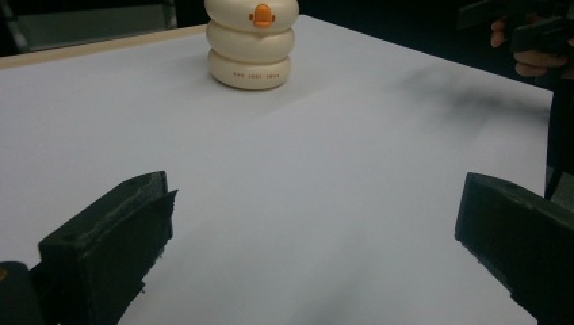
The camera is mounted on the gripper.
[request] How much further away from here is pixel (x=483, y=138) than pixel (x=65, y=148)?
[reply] ~98 millimeters.
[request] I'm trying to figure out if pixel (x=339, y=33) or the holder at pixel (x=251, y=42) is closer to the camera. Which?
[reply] The holder at pixel (x=251, y=42).
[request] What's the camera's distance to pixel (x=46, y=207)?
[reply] ~189 millimeters.
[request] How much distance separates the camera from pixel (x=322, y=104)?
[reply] ~346 millimeters.
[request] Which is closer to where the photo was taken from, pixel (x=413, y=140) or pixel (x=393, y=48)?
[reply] Pixel (x=413, y=140).
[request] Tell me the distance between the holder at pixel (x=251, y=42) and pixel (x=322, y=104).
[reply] ~106 millimeters.
